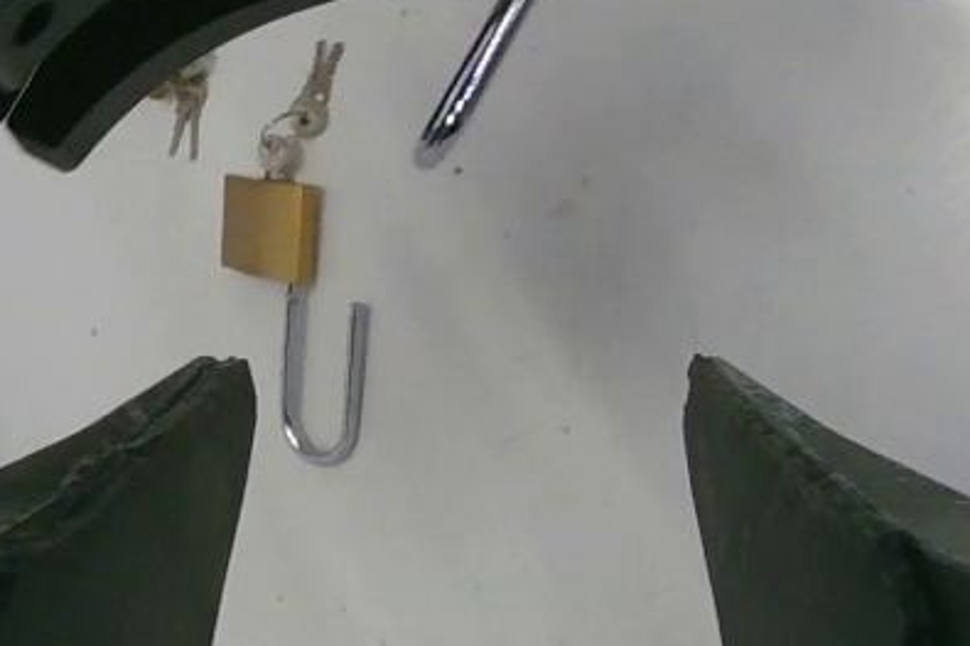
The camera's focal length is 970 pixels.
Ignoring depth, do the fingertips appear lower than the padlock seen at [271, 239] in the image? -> Yes.
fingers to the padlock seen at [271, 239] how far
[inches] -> About 12.1 in straight-line.
